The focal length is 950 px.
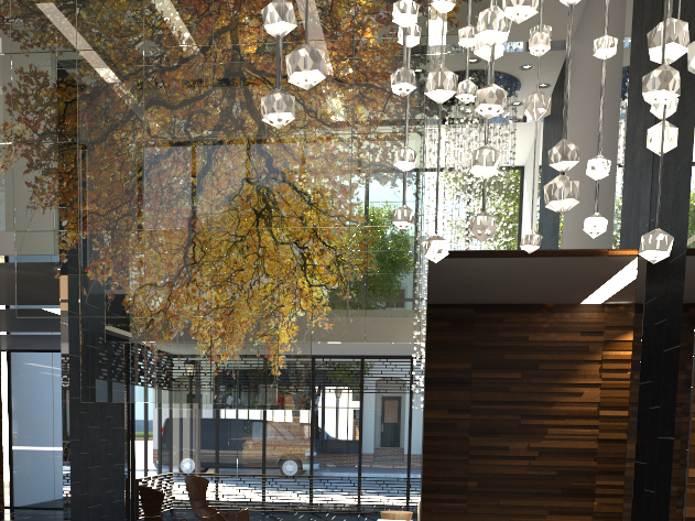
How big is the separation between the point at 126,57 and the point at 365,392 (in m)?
2.76

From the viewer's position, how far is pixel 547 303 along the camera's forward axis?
1006cm

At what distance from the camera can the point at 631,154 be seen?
728cm

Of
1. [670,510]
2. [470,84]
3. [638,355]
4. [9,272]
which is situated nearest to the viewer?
[470,84]

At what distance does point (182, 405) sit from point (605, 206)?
3.38 meters

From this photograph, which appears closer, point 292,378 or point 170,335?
point 170,335

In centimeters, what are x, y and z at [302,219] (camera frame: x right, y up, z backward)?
(-29, 25, -646)

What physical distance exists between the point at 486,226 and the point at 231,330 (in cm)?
497

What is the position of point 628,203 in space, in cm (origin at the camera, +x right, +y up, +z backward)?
(197, 36, -723)

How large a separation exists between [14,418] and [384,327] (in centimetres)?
1148

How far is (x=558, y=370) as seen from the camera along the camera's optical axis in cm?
994

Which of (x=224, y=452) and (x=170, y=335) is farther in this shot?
(x=224, y=452)

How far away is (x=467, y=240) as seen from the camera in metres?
7.28

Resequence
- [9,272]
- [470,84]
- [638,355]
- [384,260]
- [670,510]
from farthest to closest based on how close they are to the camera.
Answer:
[9,272], [638,355], [384,260], [670,510], [470,84]

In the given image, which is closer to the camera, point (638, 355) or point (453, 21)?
point (453, 21)

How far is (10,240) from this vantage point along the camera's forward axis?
7.57 metres

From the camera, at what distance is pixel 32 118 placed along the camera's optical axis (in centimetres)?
672

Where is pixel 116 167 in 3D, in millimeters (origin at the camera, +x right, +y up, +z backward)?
(-1524, 589, -6617)

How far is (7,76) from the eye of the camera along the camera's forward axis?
678 cm

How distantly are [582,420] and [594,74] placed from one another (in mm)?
3790

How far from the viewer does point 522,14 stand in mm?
1027

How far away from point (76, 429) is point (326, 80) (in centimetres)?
313

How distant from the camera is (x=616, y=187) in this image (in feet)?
23.8
